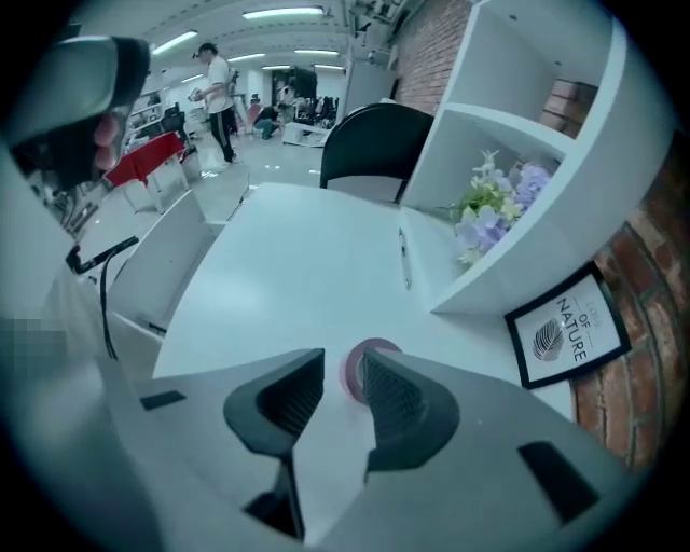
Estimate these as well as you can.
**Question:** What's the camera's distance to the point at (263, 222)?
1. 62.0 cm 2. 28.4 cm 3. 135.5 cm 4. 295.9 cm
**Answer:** 2

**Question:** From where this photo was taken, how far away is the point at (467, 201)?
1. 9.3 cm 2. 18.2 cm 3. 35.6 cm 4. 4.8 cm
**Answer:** 2

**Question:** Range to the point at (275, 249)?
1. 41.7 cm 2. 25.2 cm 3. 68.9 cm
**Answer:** 2

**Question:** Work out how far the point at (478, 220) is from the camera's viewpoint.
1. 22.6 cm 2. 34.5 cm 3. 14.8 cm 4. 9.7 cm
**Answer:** 3

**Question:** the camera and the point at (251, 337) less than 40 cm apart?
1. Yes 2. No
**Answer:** 1

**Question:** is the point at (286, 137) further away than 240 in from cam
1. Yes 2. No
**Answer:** 2

